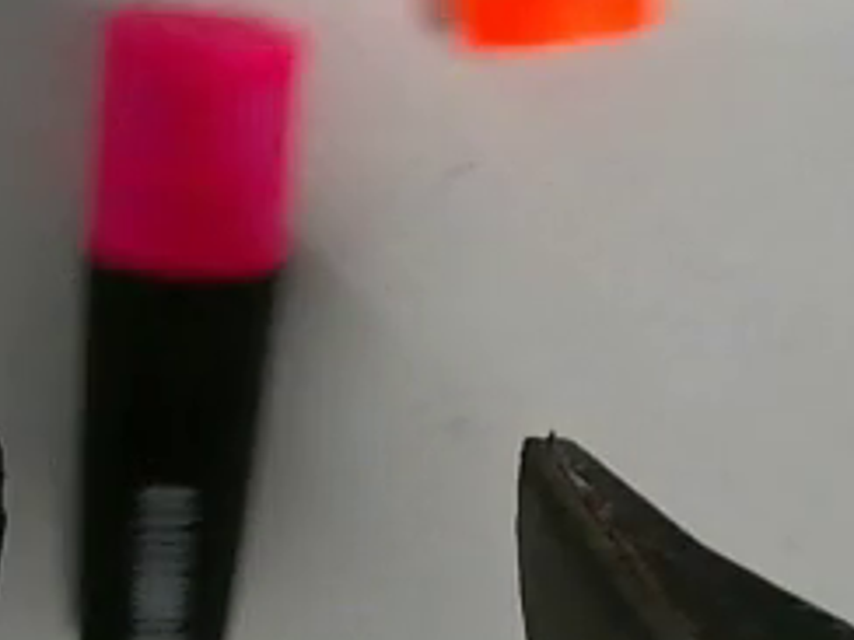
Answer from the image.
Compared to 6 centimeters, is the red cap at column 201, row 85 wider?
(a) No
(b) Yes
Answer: a
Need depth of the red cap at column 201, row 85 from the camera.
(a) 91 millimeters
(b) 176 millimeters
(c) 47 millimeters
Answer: b
